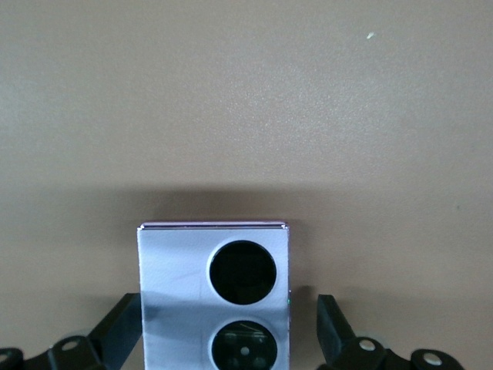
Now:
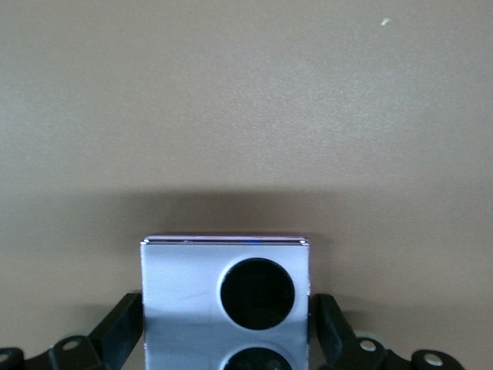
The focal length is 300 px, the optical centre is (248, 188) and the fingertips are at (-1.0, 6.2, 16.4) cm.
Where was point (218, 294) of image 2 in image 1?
[207, 274]
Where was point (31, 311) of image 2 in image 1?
[35, 300]
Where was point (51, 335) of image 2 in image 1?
[54, 325]
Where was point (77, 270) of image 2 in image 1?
[79, 261]
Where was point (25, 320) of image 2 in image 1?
[28, 309]
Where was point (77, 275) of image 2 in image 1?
[79, 265]
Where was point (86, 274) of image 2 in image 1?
[88, 264]
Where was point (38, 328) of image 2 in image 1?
[41, 318]
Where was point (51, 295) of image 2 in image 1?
[55, 286]
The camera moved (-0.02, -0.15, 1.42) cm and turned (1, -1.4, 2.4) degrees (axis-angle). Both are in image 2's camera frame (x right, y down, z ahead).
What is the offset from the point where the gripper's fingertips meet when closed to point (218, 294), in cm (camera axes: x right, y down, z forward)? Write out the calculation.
Same point in image 1: (207, 274)
Lens distortion: small
Without the rotation = (207, 274) rotated by (-1, 1.4, -2.4) degrees = (218, 281)
Shift in y = 281 − 294 = -13 px
Pixels from centre = 281 − 188 = 93 px
Depth = (focal length × move down − pixels from centre × move ahead) ÷ shift = (300 × (-0.15) − 93 × 1.42) ÷ (-13) = (-45 − 132.06) ÷ (-13) = -177.06 ÷ (-13) = 13.6 cm
Right of the camera = (x − centre x) × depth ÷ focal length = (218 − 248) × 13.6 ÷ 300 = -1.4 cm
Down from the camera = (y − centre y) × depth ÷ focal length = (294 − 188) × 13.6 ÷ 300 = 4.8 cm
Offset = (right, down, depth) − fingertips = (-1.4, 4.8, 13.6) − (-1.0, 6.2, 16.4) = (-0.4, -1.4, -2.8) cm
Between the fingers? maybe
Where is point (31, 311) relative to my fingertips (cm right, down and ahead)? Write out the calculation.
Same point in image 1: (35, 300)
Lens distortion: small
Without the rotation = (35, 300) rotated by (-1, 1.4, -2.4) degrees = (49, 313)
Shift in x = 49 − 31 = 18 px
Pixels from centre = 49 − 248 = -199 px
Depth = (focal length × move right − pixels from centre × move ahead) ÷ shift = (300 × (-0.02) − (-199) × 1.42) ÷ 18 = (-6 − (-282.58)) ÷ 18 = 276.58 ÷ 18 = 15.4 cm
Right of the camera ≈ -11.3 cm
Down from the camera ≈ 6.4 cm
Offset = (right, down, depth) − fingertips = (-11.3, 6.4, 15.4) − (-1.0, 6.2, 16.4) = (-10.3, 0.2, -1.0) cm
Between the fingers? no
